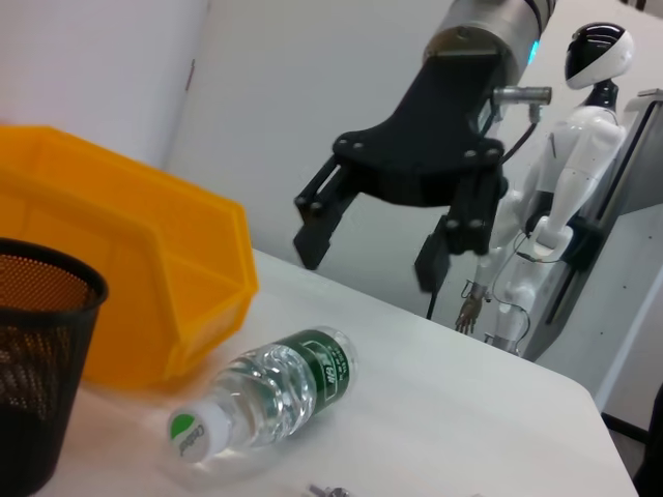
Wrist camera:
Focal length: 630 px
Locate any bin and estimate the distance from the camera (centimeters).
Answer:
(123, 280), 38.5 cm
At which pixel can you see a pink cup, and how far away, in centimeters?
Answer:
I can't find the pink cup in this picture.
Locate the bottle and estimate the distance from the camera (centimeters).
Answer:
(263, 399), 37.8 cm
